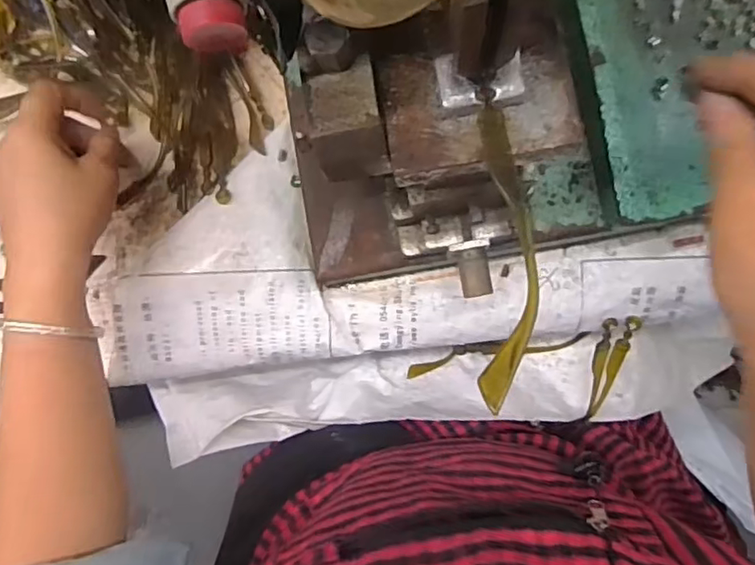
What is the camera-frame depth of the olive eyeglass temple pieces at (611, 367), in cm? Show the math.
Edges: (633, 316), (583, 419)
Actual span across the view ≈ 9.3 cm
Apparent span = √((633 - 583)² + (419 - 316)²) = 114 px
Focal length ≈ 580 px
Distance = focal length × actual span / apparent span = 580 × 9.3 / 114 = 47.3 cm
